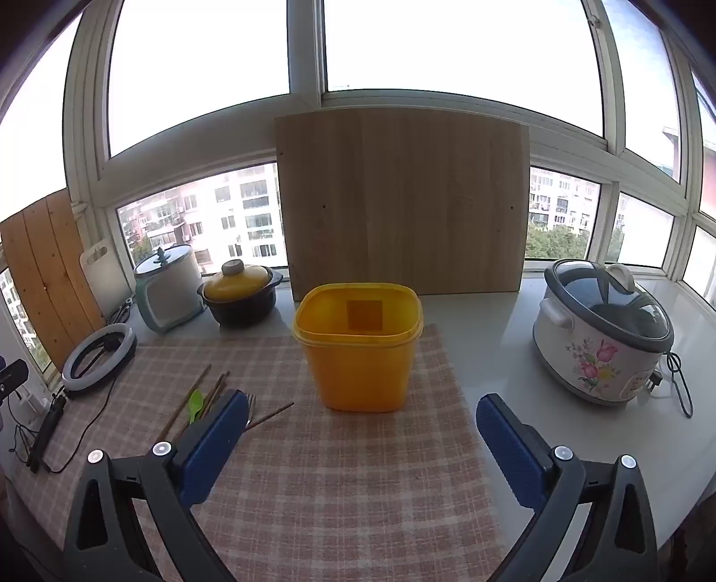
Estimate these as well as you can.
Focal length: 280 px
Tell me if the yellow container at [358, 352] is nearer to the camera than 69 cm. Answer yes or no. yes
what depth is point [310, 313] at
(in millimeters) 346 mm
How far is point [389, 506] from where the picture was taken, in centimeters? 24.3 cm
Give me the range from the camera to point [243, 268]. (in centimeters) 52.3 cm
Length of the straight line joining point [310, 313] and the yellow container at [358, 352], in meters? 0.098 m
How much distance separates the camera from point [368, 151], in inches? 18.6 in
